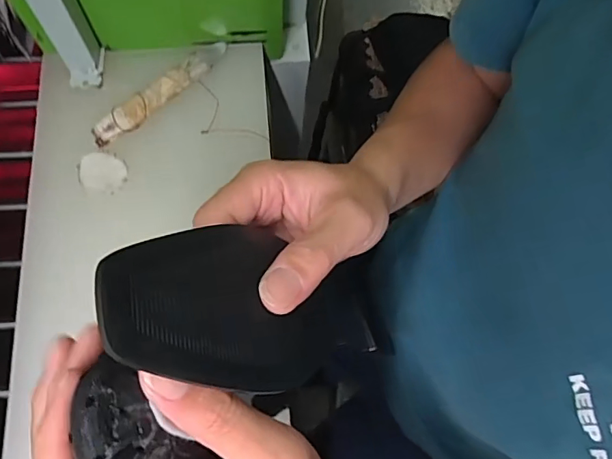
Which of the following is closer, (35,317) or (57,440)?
(57,440)

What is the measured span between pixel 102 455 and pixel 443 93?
35.4cm

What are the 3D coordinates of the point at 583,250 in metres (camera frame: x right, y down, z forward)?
(0.141, 0.011, 0.263)

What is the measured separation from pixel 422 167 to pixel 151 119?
28.2cm

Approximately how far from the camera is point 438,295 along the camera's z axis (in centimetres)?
38.3

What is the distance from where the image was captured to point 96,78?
516mm

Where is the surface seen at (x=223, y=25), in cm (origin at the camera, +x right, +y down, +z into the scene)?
(-8.6, -21.3, 51.8)

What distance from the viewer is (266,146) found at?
50.4 centimetres

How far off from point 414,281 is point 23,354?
1.269 ft

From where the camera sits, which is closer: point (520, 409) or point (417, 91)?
point (520, 409)

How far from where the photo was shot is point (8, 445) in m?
0.455

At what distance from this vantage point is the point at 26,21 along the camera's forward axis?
0.481 metres

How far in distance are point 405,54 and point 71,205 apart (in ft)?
1.823

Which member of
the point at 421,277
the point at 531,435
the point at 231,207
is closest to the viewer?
the point at 231,207

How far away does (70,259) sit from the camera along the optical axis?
0.521 meters

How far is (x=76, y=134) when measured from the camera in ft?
1.688

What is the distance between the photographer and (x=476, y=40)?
36.4 cm

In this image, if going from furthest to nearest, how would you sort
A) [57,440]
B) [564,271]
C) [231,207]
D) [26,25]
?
1. [26,25]
2. [564,271]
3. [231,207]
4. [57,440]

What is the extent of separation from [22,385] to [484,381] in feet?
1.381

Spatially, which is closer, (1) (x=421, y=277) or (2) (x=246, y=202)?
(2) (x=246, y=202)

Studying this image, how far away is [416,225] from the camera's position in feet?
1.381

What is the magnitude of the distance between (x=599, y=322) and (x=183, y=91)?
0.419 m

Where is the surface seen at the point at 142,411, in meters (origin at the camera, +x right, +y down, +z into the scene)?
(-0.061, 0.068, 0.182)
